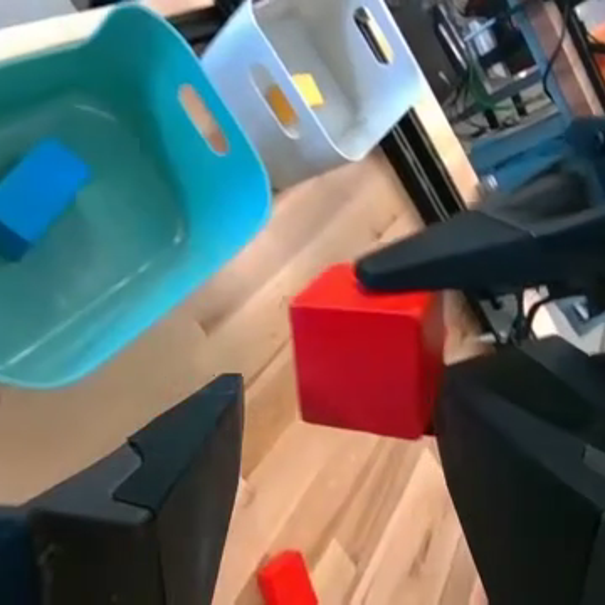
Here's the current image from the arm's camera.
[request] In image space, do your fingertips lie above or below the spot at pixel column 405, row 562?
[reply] Above.
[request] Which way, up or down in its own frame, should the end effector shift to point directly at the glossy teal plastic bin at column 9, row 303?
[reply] Down.
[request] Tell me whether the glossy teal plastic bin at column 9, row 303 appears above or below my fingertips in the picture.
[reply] Above.
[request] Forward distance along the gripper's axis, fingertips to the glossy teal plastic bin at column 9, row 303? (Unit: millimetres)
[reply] 172 mm.
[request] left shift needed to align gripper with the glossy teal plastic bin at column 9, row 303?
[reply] Yes.
